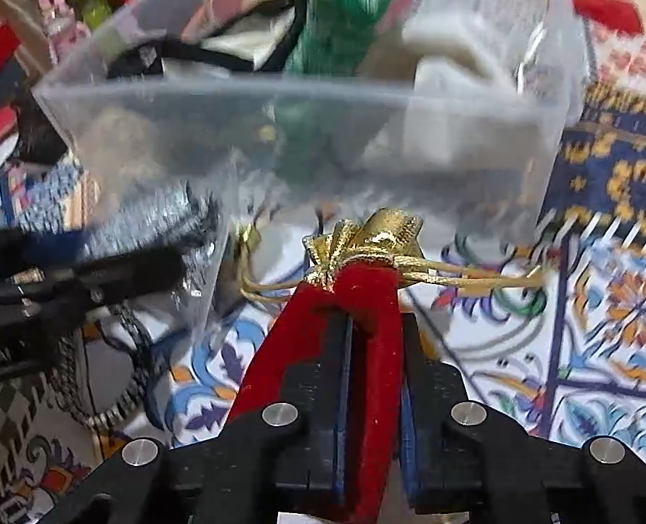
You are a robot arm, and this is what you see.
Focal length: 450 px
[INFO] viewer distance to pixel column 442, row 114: 5 inches
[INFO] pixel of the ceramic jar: No ceramic jar in view
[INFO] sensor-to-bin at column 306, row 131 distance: 6 inches
